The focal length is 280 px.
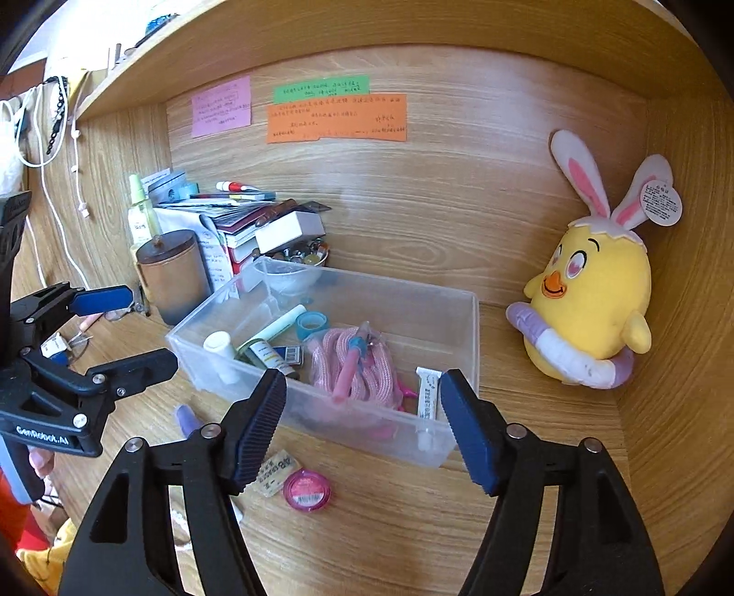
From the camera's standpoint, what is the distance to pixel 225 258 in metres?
0.364

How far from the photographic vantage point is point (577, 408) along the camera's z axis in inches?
8.81

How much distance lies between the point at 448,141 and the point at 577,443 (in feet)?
1.181

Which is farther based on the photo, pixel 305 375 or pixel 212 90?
pixel 212 90

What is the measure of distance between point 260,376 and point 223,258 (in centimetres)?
24.5

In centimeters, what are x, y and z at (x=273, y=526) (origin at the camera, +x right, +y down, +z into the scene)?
(-6.5, 16.3, 15.4)

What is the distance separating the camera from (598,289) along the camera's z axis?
183 mm

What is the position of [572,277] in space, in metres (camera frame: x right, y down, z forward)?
(0.196, -0.025, 0.210)

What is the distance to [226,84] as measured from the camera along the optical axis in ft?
1.035

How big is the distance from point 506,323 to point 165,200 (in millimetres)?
579

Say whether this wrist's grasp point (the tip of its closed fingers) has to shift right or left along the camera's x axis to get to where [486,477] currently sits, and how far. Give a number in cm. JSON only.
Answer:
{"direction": "right", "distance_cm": 3.3}

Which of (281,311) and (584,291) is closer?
(584,291)

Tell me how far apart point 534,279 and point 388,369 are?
0.235 m

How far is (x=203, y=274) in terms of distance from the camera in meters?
0.348

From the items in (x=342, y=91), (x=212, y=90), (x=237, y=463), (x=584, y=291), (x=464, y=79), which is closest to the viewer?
(x=237, y=463)

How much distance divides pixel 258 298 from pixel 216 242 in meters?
0.103

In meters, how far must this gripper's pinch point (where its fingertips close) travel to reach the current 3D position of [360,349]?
0.116

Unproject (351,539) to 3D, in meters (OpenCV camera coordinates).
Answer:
(-0.007, 0.166, 0.150)

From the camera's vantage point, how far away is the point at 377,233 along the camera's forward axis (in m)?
0.388

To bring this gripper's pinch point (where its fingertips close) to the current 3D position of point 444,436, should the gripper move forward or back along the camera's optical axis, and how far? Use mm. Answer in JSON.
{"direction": "forward", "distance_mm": 34}

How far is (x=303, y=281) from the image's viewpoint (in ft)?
1.091

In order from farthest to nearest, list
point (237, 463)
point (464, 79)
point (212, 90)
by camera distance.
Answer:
point (212, 90)
point (464, 79)
point (237, 463)

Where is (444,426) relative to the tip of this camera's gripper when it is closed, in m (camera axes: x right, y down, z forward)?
(0.049, 0.037, 0.026)

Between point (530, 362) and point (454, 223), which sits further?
point (454, 223)

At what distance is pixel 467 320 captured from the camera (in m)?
0.269

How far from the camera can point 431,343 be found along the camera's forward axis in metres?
0.315

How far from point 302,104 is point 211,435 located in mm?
401
